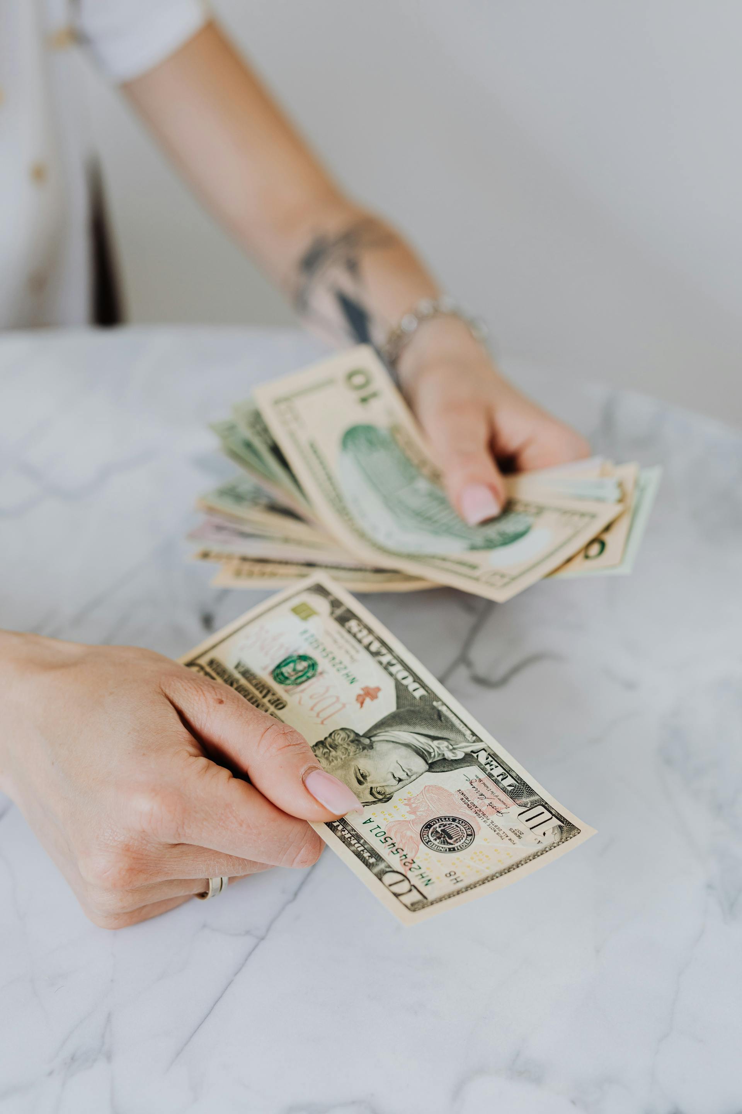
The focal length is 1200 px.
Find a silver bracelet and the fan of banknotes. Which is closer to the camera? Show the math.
Silver bracelet: pixel (423, 315), depth ~ 68.7 cm
Fan of banknotes: pixel (396, 499), depth ~ 60.6 cm
Depths: 60.6 < 68.7
Closer: fan of banknotes
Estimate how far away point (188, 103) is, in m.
0.765
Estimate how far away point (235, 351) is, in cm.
74.0
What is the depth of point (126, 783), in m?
0.424
